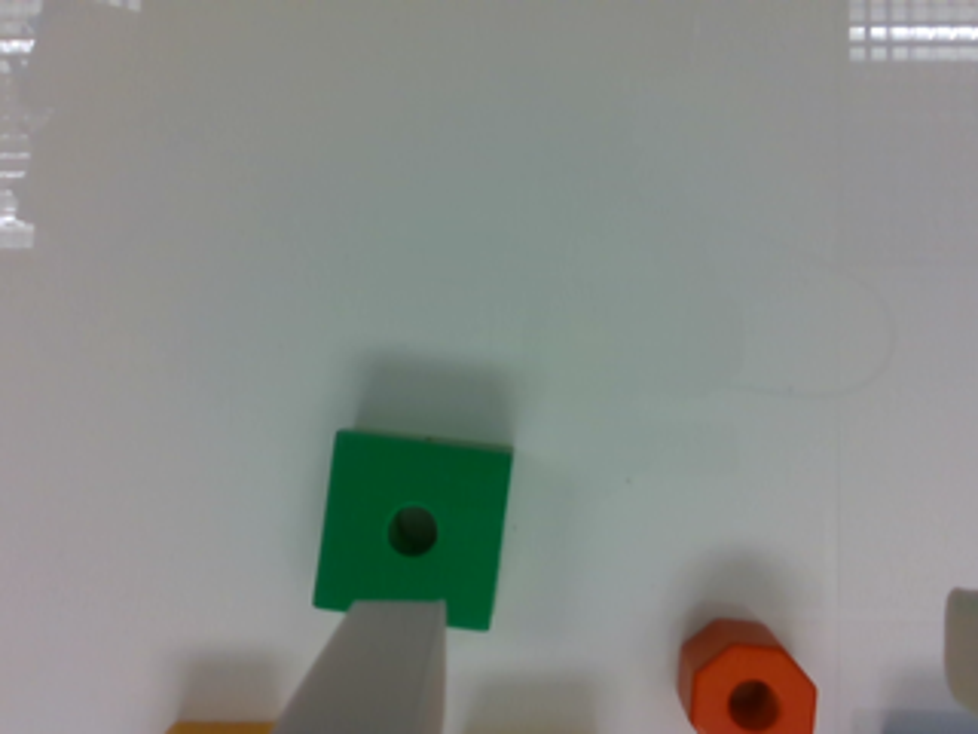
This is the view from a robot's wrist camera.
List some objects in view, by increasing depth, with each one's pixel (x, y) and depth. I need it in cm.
- orange hexagonal block: [735, 677]; 30.5 cm
- green square block: [408, 518]; 33.0 cm

